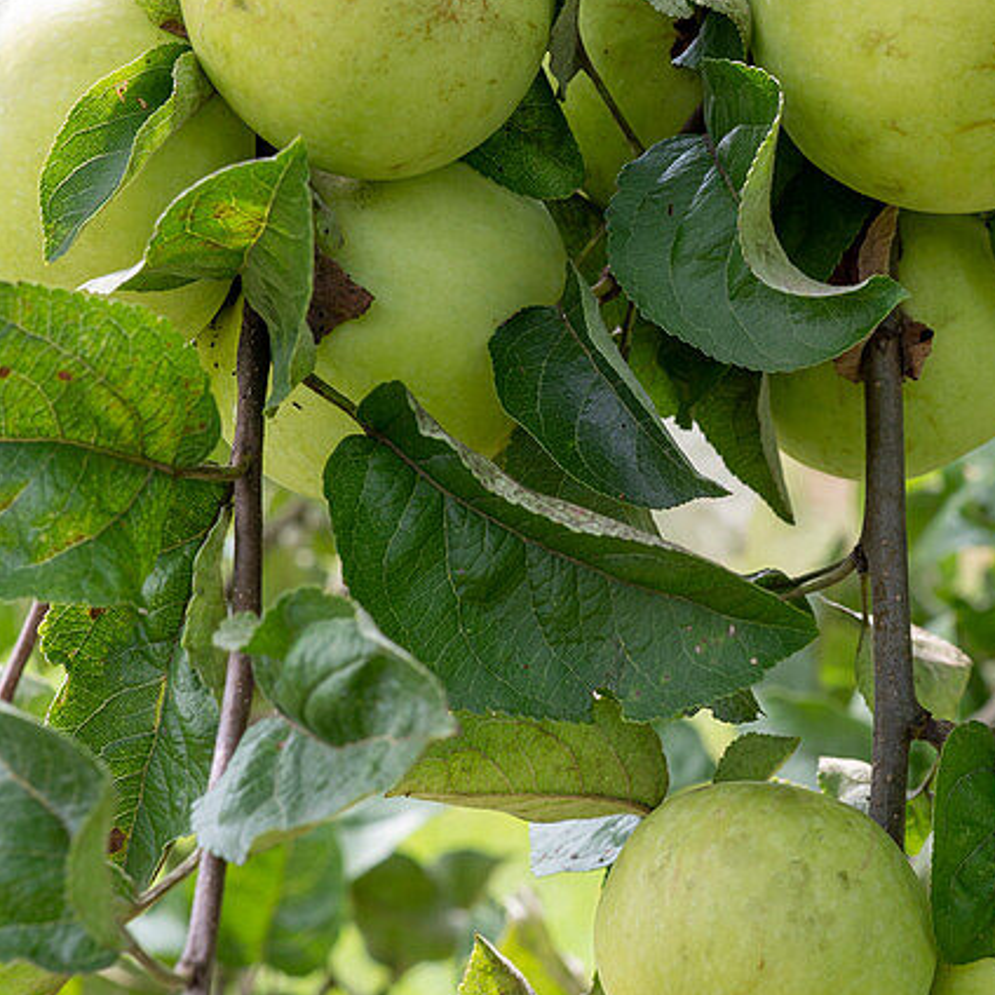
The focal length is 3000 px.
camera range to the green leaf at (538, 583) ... 479mm
